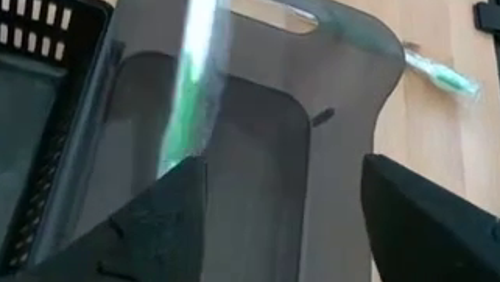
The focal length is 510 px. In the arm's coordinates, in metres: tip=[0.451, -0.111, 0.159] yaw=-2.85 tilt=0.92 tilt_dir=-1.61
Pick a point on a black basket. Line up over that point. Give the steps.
Black basket: pixel (38, 24)
Spot straight below the gripper: (127, 274)
Offset right in the image ≈ -0.060 m
Offset up in the image ≈ 0.105 m
Image right, in the arm's axes = (cos(yaw), sin(yaw)) = (cos(-2.85), sin(-2.85)) = (-0.958, -0.287)
Image up, in the arm's axes = (-sin(yaw), cos(yaw)) = (0.287, -0.958)
Move = offset right · image right + offset up · image up = -0.060 · (-0.958, -0.287) + 0.105 · (0.287, -0.958) = (0.088, -0.083) m
New position = tip + move = (0.451, -0.111) + (0.088, -0.083) = (0.539, -0.194) m
Distance to move = √(0.088² + (-0.083)²) = 0.121 m
Lined up before the move (within 0.02 m)? 0.121 ≥ 0.02, so no
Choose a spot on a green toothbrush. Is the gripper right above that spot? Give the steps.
Green toothbrush: pixel (204, 42)
Spot straight below the gripper: (127, 274)
Offset right in the image ≈ 0.008 m
Offset up in the image ≈ 0.081 m
Image right, in the arm's axes = (cos(yaw), sin(yaw)) = (cos(-2.85), sin(-2.85)) = (-0.958, -0.287)
Image up, in the arm's axes = (-sin(yaw), cos(yaw)) = (0.287, -0.958)
Move = offset right · image right + offset up · image up = 0.008 · (-0.958, -0.287) + 0.081 · (0.287, -0.958) = (0.016, -0.080) m
New position = tip + move = (0.451, -0.111) + (0.016, -0.080) = (0.467, -0.191) m
Distance to move = √(0.016² + (-0.080)²) = 0.082 m
Lined up (within 0.02 m)? 0.082 ≥ 0.02, so no
